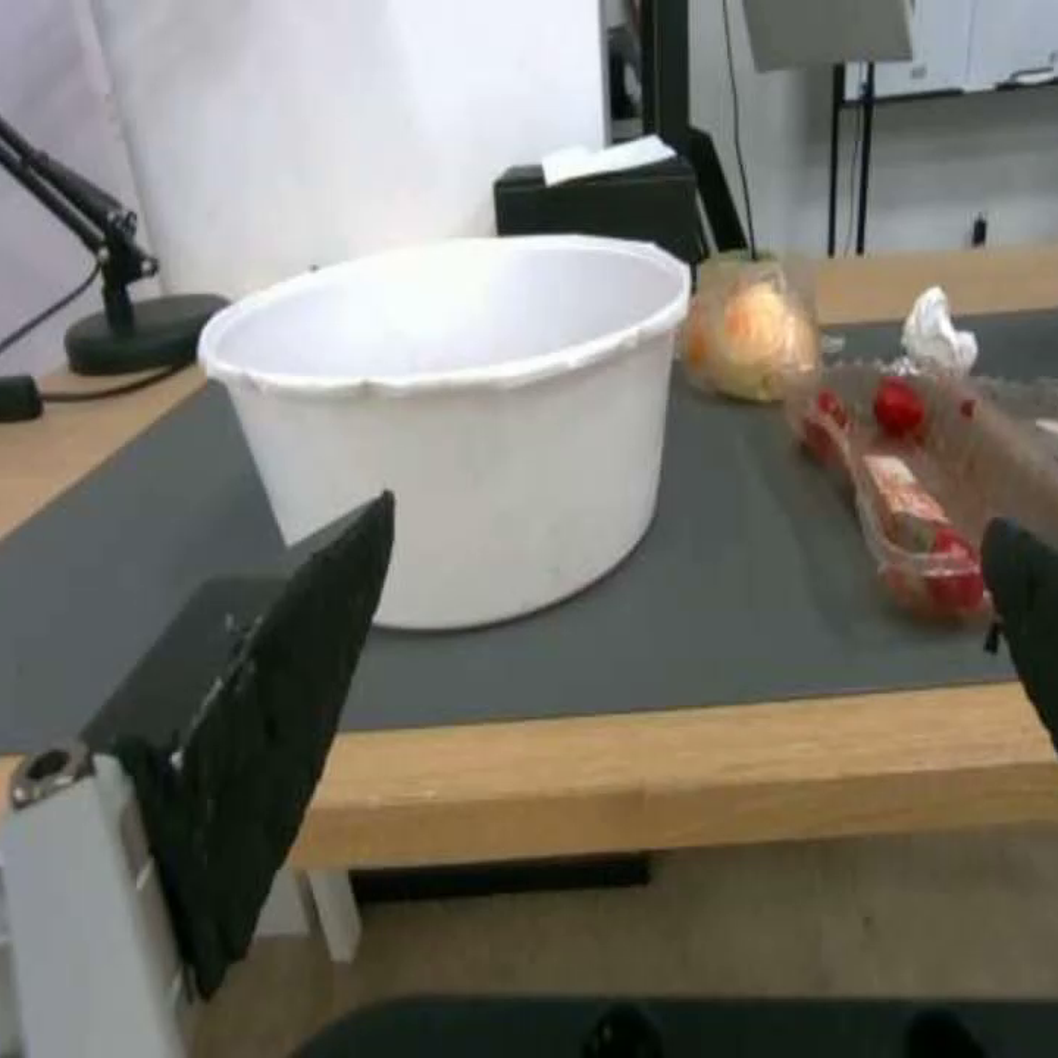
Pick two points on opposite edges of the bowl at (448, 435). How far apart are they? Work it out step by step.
Actual size ≈ 17.7 cm
Opposite edges: (258, 471), (667, 394)
Size in pixels = √((667 - 258)² + (471 - 394)²) = 416 px
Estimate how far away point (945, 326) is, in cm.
49.0
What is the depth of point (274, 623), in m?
0.09
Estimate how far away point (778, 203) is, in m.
2.94
